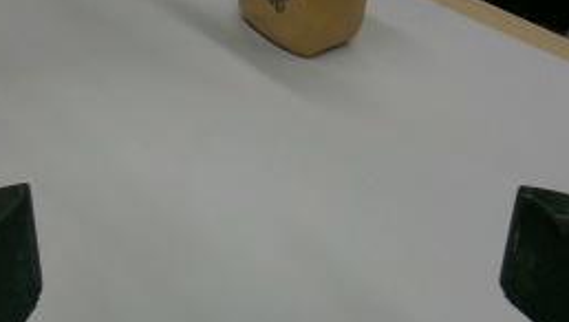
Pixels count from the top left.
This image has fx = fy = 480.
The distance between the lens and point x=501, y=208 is 24.5 centimetres.
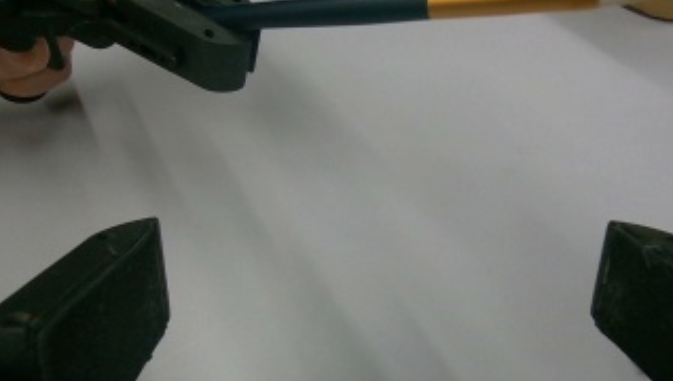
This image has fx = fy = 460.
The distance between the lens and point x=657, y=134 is 17.9 centimetres.
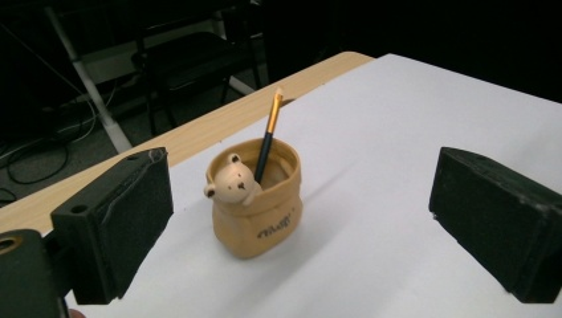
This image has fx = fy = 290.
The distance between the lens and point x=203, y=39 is 130.5 centimetres.
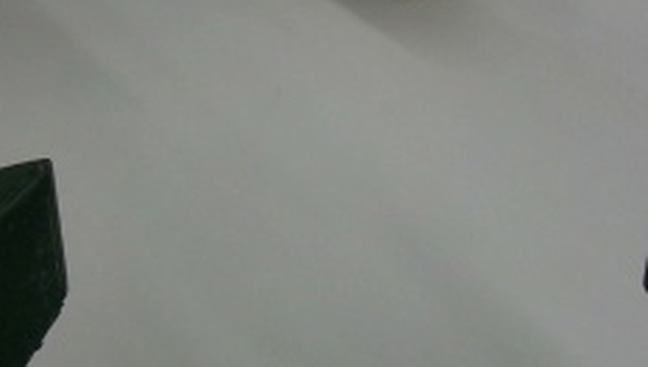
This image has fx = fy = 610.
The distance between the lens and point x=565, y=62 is 28.2 centimetres.
